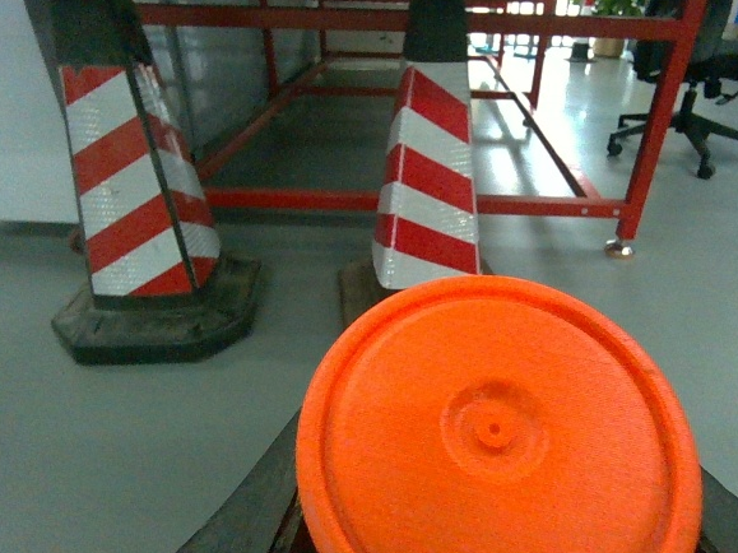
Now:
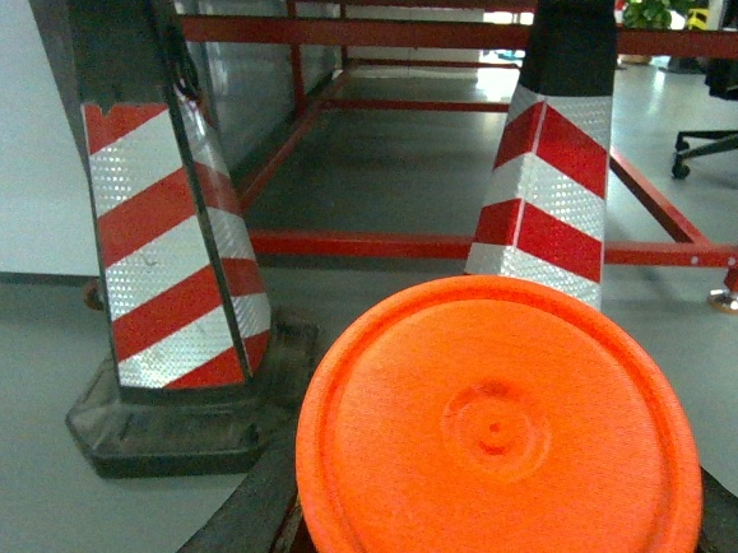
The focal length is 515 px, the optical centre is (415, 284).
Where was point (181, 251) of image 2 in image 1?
[138, 183]
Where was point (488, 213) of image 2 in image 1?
[388, 161]
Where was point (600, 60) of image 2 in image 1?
[453, 32]
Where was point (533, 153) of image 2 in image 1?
[408, 107]
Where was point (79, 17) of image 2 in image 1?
[56, 0]
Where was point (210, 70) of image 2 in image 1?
[183, 55]
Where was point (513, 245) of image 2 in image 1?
[398, 180]
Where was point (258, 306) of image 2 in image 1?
[205, 236]
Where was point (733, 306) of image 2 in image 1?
[624, 252]
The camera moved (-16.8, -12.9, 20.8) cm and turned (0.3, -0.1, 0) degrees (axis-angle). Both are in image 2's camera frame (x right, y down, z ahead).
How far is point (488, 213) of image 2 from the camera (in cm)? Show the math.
In image 1: (388, 161)
Lens distortion: small
Corrected for the turn = (388, 161) rotated by (-0.3, 0.1, 0) degrees = (389, 164)
Disparity in x = 389 − 488 = -99 px
Pixels from centre = 389 − 415 = -26 px
Depth = (focal length × move right − pixels from centre × move ahead) / disparity = (515 × (-16.8) − (-26) × 20.8) / (-99) = (-8652 − (-540.8)) / (-99) = -8111.2 / (-99) = 81.9 cm
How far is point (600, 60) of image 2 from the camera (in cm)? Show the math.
In image 1: (453, 32)
Lens distortion: small
Corrected for the turn = (453, 32) rotated by (-0.3, 0.1, 0) degrees = (454, 35)
Disparity in x = 454 − 600 = -146 px
Pixels from centre = 454 − 415 = 39 px
Depth = (focal length × move right − pixels from centre × move ahead) / disparity = (515 × (-16.8) − 39 × 20.8) / (-146) = (-8652 − 811.2) / (-146) = -9463.2 / (-146) = 64.8 cm
